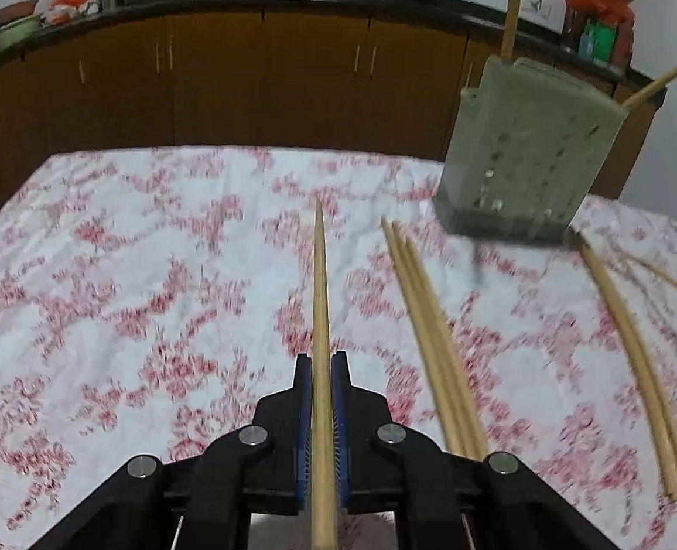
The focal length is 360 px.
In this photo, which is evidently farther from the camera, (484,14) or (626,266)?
(484,14)

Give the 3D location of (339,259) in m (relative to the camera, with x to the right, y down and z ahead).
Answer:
(0.001, -0.011, 0.250)

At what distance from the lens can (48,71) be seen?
100.2cm

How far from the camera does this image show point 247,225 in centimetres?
26.3

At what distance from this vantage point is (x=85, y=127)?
1238 mm

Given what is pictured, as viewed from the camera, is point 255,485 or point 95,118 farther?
point 95,118

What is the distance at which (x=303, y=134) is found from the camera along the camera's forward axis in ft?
4.545

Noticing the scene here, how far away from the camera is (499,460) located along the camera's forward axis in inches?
2.50

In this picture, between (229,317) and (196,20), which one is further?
(196,20)

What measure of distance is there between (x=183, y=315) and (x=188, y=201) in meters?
0.121

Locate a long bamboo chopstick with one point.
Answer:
(320,273)

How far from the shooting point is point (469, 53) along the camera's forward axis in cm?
113.4

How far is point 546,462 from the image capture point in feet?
0.509

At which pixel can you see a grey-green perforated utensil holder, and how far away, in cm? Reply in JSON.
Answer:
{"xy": [522, 157], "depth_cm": 23.3}

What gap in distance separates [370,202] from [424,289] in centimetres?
10.3

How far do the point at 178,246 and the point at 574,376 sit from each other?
28.8 centimetres

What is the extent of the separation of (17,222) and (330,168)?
31.4cm

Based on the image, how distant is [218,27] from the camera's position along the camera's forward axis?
1.034 meters

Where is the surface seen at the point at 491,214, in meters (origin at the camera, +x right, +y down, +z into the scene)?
(0.125, -0.049, 0.274)
